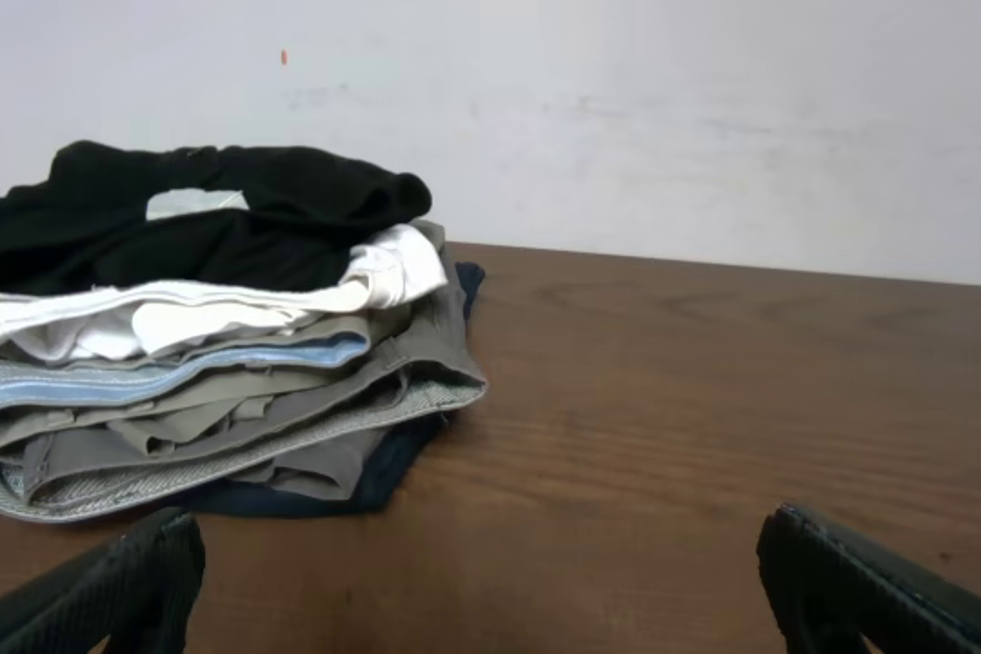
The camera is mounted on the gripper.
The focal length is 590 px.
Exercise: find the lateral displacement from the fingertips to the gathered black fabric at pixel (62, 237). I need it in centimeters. Approximately 18.4 cm to the left.
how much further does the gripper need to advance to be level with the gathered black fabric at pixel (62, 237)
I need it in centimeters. It's 17.5 cm.
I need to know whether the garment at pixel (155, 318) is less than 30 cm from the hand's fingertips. yes
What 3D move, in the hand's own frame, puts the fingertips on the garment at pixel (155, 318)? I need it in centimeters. It's 13.3 cm to the left, 2.9 cm down and 14.4 cm forward.
